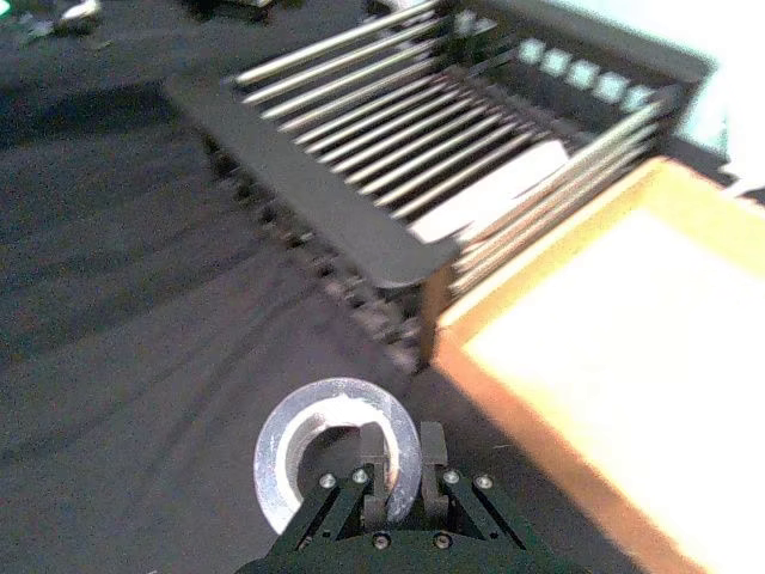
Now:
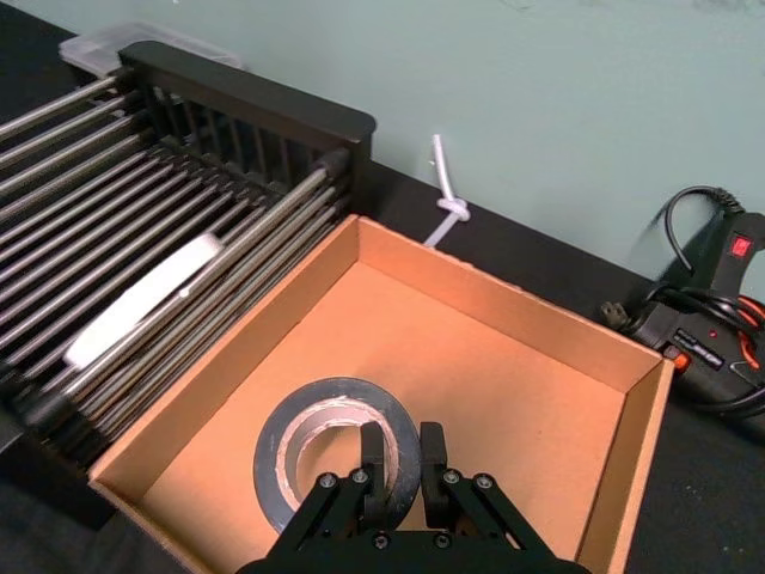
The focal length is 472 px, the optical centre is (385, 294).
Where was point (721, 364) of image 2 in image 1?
out of view
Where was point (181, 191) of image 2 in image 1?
[465, 117]
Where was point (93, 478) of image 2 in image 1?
[446, 324]
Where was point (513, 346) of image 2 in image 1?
out of view
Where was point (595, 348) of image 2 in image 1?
out of view
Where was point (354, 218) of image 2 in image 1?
[661, 160]
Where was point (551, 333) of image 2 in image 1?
out of view
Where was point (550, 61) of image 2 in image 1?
out of view
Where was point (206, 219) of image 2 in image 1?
[489, 145]
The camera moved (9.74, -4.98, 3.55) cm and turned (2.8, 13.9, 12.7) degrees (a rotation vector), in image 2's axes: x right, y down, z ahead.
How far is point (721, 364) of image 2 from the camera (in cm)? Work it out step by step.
Match in image 1: out of view, so can't triangulate
Estimated depth ≈ 24.4 cm
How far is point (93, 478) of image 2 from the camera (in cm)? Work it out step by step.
Match in image 1: (446, 324)
Lens distortion: small
Without the rotation = (446, 324) rotated by (-2.8, -13.9, -12.7) degrees = (340, 346)
Shift in x = 340 - 93 = 247 px
Pixels from centre = 340 - 385 = -45 px
Depth = (focal length × move right - pixels from centre × move ahead) / shift = (472 × 9.74 - (-45) × 3.55) / 247 = (4597.28 - (-159.75)) / 247 = 4757.03 / 247 = 19.3 cm
